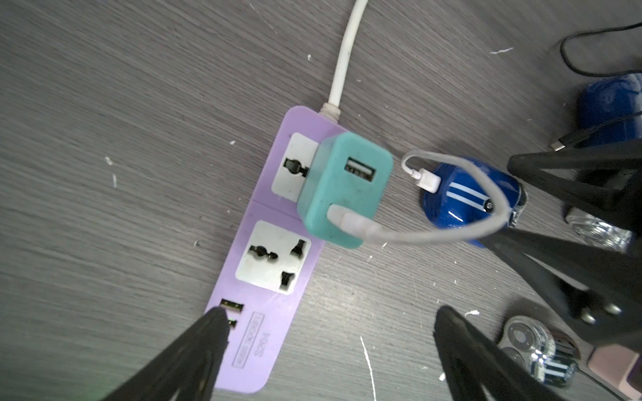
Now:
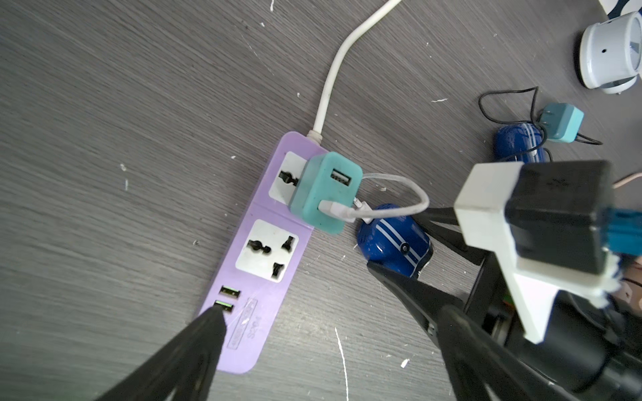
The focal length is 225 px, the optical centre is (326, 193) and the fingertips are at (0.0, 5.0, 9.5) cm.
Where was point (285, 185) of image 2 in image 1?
[292, 176]
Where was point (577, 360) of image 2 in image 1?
out of view
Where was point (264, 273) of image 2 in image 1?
[271, 284]
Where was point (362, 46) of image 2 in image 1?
out of view
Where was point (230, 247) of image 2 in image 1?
[229, 253]
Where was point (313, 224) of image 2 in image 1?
[321, 237]
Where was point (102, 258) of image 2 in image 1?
[99, 261]
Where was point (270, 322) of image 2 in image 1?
[281, 337]
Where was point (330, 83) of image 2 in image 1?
[349, 38]
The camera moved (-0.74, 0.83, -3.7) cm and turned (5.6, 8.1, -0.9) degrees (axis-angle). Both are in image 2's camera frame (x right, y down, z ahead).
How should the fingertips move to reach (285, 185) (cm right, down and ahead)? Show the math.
In image 1: (292, 176)
Lens distortion: small
Without the rotation = (292, 176) rotated by (-5.6, -8.1, 0.9) degrees = (259, 197)
Disparity in x = 259 - 285 = -26 px
Pixels from centre = 259 - 326 = -67 px
Depth = (focal length · move right - pixels from centre · move ahead) / disparity = (225 · (-0.74) - (-67) · (-3.7)) / (-26) = (-166.5 - 247.9) / (-26) = -414.4 / (-26) = 15.9 cm
Right of the camera = (x - centre x) · depth / focal length = (285 - 326) · 15.9 / 225 = -2.9 cm
Down from the camera = (y - centre y) · depth / focal length = (185 - 193) · 15.9 / 225 = -0.6 cm
Offset = (right, down, depth) - fingertips = (-2.9, -0.6, 15.9) - (0.0, 5.0, 9.5) = (-2.9, -5.6, 6.4) cm
Would closing now pinch that exact spot? no
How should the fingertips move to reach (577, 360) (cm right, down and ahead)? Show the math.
In image 1: out of view, so can't triangulate
Depth ≈ 11.9 cm
Right of the camera ≈ 13.3 cm
Down from the camera ≈ 8.3 cm
Offset = (right, down, depth) - fingertips = (13.3, 8.3, 11.9) - (0.0, 5.0, 9.5) = (13.3, 3.3, 2.4) cm
Would closing now pinch that exact spot? no
